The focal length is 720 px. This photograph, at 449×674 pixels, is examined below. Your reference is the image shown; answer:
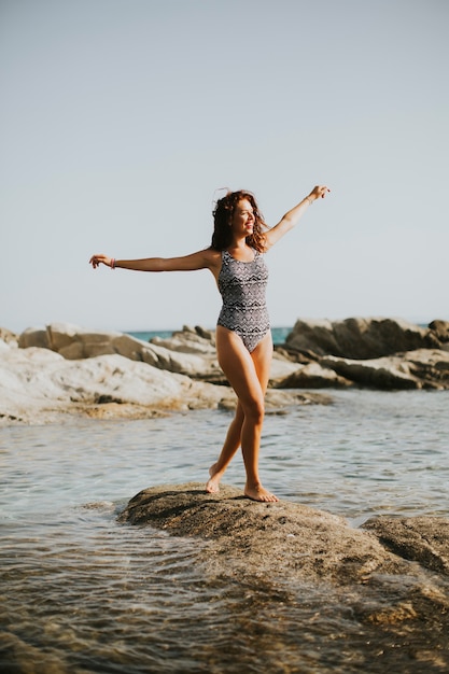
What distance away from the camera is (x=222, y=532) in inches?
217

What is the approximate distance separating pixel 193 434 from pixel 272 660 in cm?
977

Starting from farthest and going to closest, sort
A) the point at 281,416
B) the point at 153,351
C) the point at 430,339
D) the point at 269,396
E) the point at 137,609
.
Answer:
the point at 430,339
the point at 153,351
the point at 269,396
the point at 281,416
the point at 137,609

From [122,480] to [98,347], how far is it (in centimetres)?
1645

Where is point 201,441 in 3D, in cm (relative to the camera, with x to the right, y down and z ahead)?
(-38, 178, 1222)

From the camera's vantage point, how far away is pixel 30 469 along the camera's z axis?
918 centimetres

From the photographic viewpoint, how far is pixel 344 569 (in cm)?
465

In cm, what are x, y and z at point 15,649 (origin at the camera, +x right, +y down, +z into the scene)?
(-102, 153, 353)

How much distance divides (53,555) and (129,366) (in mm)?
13109

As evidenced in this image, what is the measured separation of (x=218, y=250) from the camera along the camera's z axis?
6047 mm

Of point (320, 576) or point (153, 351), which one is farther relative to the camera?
point (153, 351)

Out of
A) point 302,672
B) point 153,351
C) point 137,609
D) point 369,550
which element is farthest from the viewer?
point 153,351

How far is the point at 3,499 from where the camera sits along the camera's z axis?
742 centimetres

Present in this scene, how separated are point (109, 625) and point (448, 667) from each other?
5.71 feet

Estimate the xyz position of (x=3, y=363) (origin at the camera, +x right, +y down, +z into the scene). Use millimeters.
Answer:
(-4986, 596, 16281)

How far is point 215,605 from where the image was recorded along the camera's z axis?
4121mm

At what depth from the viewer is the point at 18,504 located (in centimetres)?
716

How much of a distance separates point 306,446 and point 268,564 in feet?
22.5

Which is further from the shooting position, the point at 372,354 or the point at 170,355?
the point at 372,354

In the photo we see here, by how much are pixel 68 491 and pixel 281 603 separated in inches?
169

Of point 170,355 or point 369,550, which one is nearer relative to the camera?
point 369,550

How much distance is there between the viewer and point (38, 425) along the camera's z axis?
1395 centimetres

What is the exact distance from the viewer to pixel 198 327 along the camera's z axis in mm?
44281
